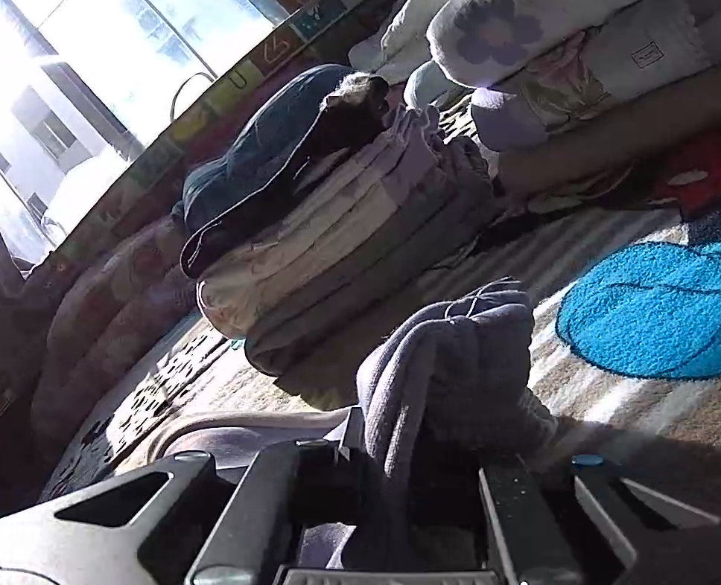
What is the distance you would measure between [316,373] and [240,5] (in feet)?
5.359

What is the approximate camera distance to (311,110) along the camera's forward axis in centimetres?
124.0

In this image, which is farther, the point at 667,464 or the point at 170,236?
the point at 170,236

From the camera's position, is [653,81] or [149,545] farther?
[653,81]

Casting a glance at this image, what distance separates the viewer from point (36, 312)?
1.786 metres

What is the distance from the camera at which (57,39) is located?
1612 millimetres

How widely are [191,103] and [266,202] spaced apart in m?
1.320

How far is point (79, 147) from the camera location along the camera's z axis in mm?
1707

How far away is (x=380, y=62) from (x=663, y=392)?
120.2cm

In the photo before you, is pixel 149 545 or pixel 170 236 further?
pixel 170 236

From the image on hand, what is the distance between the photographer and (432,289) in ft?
1.288

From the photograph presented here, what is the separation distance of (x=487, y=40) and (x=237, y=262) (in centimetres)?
26.6

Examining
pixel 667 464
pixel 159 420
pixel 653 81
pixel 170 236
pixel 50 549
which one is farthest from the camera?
pixel 170 236

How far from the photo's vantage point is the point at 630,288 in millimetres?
231

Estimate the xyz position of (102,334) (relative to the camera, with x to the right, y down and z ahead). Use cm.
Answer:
(-70.1, 11.4, 139.1)

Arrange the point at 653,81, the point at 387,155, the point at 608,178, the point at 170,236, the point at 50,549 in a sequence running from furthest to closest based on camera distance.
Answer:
1. the point at 170,236
2. the point at 387,155
3. the point at 608,178
4. the point at 653,81
5. the point at 50,549

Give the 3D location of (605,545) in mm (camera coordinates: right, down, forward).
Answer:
(33, 35, 64)

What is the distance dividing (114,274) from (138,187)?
37.9 cm

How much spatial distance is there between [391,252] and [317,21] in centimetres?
138.9

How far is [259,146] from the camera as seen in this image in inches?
49.64

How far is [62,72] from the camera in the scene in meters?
1.632

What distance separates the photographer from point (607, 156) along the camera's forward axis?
319 mm

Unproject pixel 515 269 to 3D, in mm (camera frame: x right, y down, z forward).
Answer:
(94, -14, 331)
